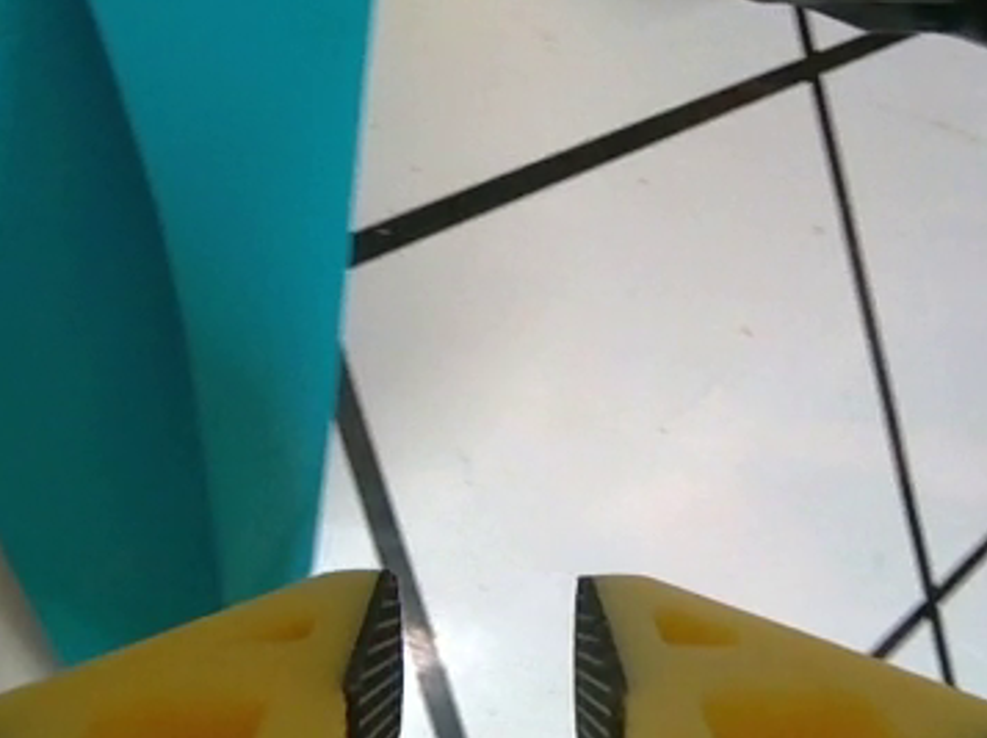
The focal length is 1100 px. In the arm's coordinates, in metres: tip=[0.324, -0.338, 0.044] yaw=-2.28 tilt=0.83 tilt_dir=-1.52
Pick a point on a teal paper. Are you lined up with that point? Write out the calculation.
Teal paper: at (87, 205)
Going straight down, the gripper lands at: (292, 550)
Gap right in the image ≈ -0.023 m
Gap up in the image ≈ 0.037 m
Image right, in the arm's axes = (cos(yaw), sin(yaw)) = (cos(-2.28), sin(-2.28)) = (-0.651, -0.759)
Image up, in the arm's axes = (-sin(yaw), cos(yaw)) = (0.759, -0.651)
Move = gap right × image right + gap up × image up = -0.023 × (-0.651, -0.759) + 0.037 × (0.759, -0.651) = (0.043, -0.007) m
Goal = tip + move = (0.324, -0.338) + (0.043, -0.007) = (0.367, -0.345) m
Distance to move = √(0.043² + (-0.007)²) = 0.044 m
Lined up (within 0.02 m)? 0.044 ≥ 0.02, so no
